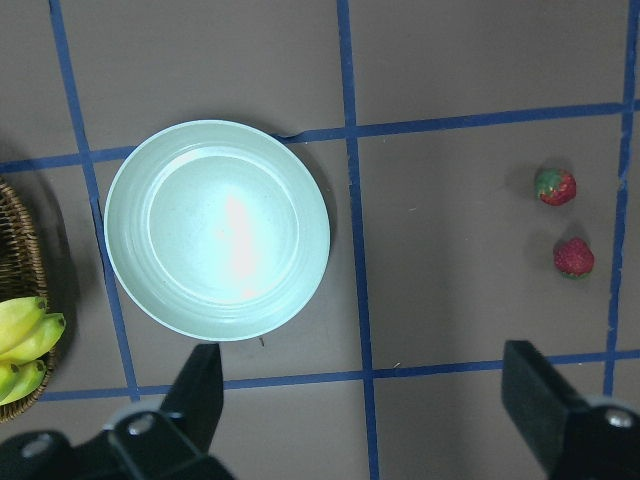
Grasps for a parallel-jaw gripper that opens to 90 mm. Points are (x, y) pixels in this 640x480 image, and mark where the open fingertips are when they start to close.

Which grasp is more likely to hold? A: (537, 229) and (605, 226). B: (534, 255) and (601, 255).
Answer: B

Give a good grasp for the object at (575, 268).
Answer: [[550, 278], [585, 228]]

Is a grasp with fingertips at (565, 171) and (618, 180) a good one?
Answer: No

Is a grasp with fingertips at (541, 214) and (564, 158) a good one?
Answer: Yes

